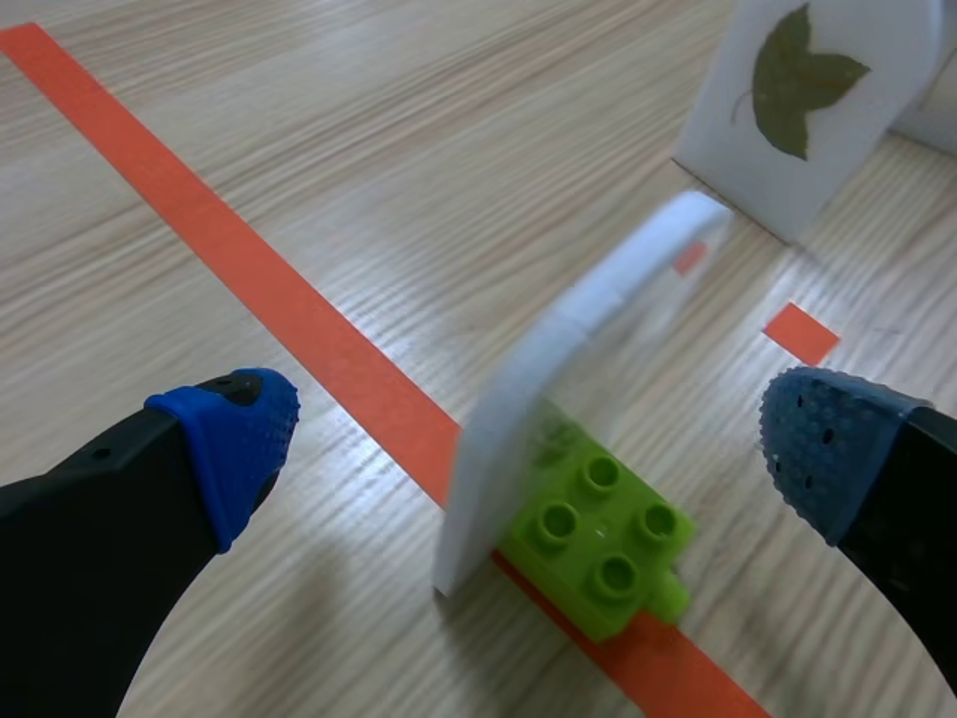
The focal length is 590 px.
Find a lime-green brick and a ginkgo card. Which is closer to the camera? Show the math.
Lime-green brick: pixel (595, 542), depth ~ 12.7 cm
Ginkgo card: pixel (809, 81), depth ~ 18.3 cm
Compare the depths: 12.7 < 18.3
Closer: lime-green brick
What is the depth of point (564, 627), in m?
0.137
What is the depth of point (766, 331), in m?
0.191
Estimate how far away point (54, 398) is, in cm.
16.0
